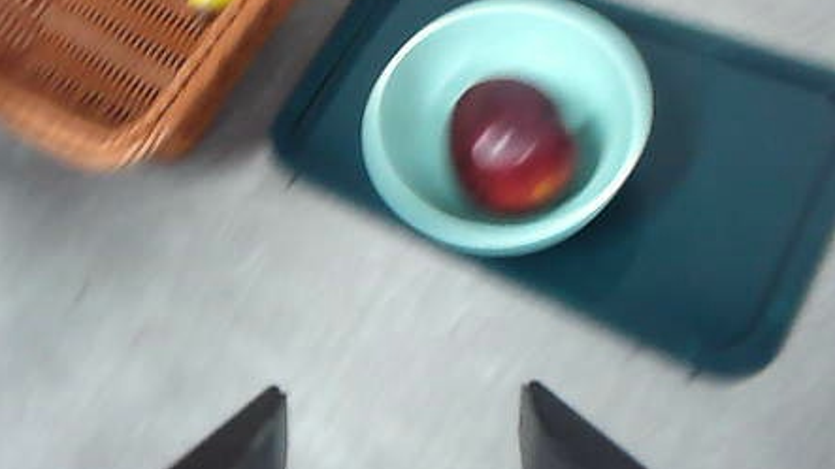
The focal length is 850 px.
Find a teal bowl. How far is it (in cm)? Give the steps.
Position in the image: (413, 119)
Edges: (419, 33), (597, 212)
Span in pixels = sqrt((597 - 419)^2 + (212 - 33)^2) = 252 px
Actual span ≈ 11.7 cm
Depth = focal length * actual span / span in pixels = 850 * 11.7 / 252 = 39.5 cm
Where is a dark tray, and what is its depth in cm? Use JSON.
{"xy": [743, 193], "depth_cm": 38.7}
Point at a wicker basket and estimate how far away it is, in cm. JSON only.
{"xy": [83, 23], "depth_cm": 50.6}
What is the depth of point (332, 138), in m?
0.446
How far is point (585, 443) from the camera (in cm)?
10.1
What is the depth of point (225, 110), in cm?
47.0
